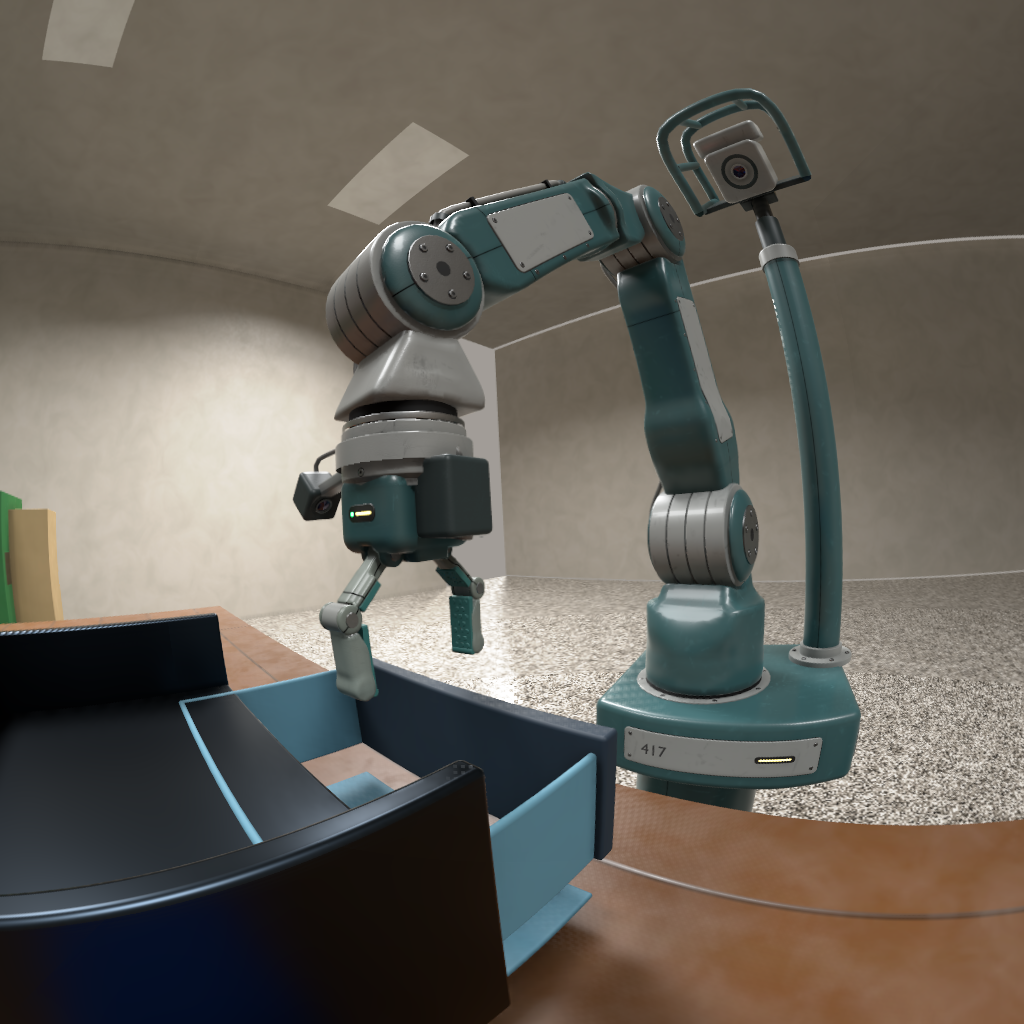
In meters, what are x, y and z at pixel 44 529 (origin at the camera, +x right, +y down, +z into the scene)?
(-2.228, 0.083, 1.282)

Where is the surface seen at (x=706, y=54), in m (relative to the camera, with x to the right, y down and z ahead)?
(1.512, -3.556, 1.895)

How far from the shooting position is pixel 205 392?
14.365 feet

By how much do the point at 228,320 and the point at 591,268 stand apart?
4980mm

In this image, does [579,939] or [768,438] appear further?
[768,438]

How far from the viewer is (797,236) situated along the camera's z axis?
422.9 cm

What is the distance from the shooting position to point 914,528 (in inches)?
162.68

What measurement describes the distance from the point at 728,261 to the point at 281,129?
574.7 centimetres

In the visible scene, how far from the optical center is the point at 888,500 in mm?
4384

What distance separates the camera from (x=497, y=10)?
1.661 meters

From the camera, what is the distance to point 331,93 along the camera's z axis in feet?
7.406

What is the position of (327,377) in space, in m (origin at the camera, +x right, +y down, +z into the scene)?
(-2.595, -1.892, 5.715)

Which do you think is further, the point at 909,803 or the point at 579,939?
the point at 909,803

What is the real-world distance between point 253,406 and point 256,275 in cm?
190.4

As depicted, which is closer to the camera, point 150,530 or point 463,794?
point 463,794

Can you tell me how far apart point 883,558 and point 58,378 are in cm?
1020.3

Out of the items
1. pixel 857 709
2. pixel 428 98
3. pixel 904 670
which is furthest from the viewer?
pixel 428 98

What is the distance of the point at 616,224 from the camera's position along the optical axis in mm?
336

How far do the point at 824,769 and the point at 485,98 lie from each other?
172.24 inches

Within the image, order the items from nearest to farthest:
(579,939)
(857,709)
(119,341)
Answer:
(579,939) < (857,709) < (119,341)

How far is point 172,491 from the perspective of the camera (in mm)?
4071

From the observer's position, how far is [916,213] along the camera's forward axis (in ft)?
9.761

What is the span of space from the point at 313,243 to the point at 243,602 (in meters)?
4.480
